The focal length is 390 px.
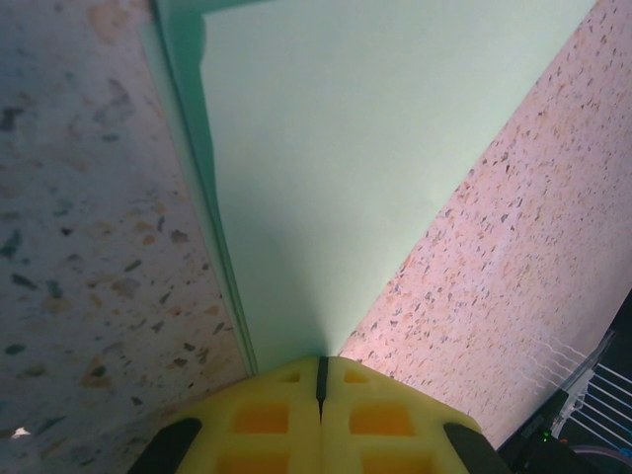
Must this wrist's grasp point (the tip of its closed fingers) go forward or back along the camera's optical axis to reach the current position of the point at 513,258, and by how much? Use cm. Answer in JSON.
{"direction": "forward", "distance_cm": 6.0}

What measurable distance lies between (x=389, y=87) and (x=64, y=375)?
2.74 inches

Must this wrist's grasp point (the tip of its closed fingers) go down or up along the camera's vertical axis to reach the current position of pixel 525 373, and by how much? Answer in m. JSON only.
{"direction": "down", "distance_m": 0.063}

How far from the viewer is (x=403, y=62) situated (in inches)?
2.74

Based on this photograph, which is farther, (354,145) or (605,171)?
(605,171)

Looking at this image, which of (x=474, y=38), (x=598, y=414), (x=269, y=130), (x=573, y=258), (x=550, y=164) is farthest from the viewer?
(x=598, y=414)

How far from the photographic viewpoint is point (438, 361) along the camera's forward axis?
148mm

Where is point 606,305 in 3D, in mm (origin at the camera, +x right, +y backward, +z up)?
(310, -405, -74)

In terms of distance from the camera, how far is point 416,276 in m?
0.107

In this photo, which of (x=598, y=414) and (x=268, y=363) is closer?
(x=268, y=363)

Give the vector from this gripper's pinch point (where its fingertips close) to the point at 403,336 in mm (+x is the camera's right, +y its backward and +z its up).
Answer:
(26, -25, 4)

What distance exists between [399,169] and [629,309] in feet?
2.112

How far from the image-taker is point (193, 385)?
0.070 m

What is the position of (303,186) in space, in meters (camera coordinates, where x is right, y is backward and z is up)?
(-0.002, -0.066, 0.009)

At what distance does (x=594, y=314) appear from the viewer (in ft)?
1.225

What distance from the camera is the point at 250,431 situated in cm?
6.8

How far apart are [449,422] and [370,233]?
0.129ft

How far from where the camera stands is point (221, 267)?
0.063 m

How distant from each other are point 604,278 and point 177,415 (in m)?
0.369

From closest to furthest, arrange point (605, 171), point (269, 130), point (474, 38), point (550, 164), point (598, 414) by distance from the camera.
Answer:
point (269, 130), point (474, 38), point (550, 164), point (605, 171), point (598, 414)

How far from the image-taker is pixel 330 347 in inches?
3.70

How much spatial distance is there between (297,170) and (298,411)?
41 millimetres

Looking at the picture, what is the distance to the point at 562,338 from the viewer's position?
1.010 ft

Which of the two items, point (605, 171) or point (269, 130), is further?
point (605, 171)

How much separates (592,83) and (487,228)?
65 millimetres

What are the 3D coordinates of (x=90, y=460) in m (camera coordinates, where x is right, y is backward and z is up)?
(-0.037, -0.062, -0.037)

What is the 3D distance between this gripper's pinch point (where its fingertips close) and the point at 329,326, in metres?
0.014
